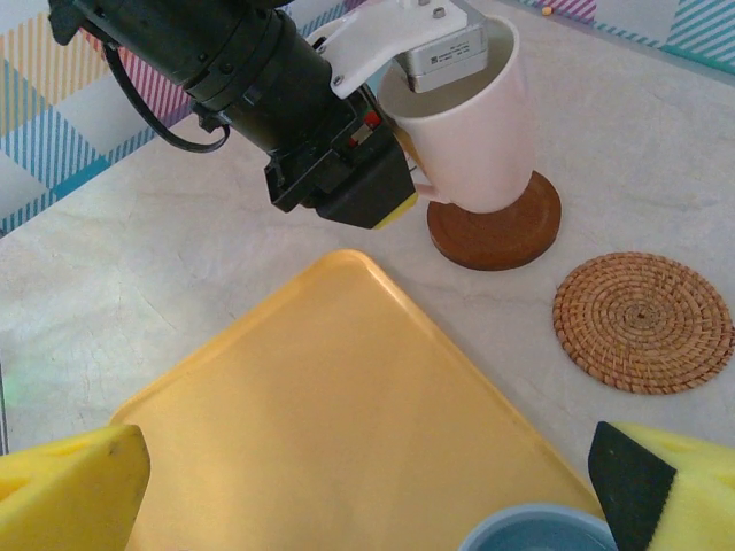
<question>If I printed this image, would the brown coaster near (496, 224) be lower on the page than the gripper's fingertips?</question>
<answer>no</answer>
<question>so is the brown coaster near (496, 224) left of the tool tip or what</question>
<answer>no</answer>
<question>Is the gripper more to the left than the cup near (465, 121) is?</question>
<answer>yes</answer>
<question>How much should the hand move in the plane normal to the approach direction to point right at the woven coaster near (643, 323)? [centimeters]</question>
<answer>right 18.8 cm; down 8.9 cm</answer>
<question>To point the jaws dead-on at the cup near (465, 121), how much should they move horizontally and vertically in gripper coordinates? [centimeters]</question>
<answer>right 4.9 cm; up 4.3 cm</answer>
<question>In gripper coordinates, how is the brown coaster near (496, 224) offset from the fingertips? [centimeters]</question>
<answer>right 10.8 cm; down 5.3 cm; forward 28.7 cm</answer>
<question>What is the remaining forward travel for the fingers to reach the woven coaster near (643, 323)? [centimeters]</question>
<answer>19.1 cm</answer>
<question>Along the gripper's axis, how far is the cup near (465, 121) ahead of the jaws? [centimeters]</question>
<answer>16.9 cm</answer>
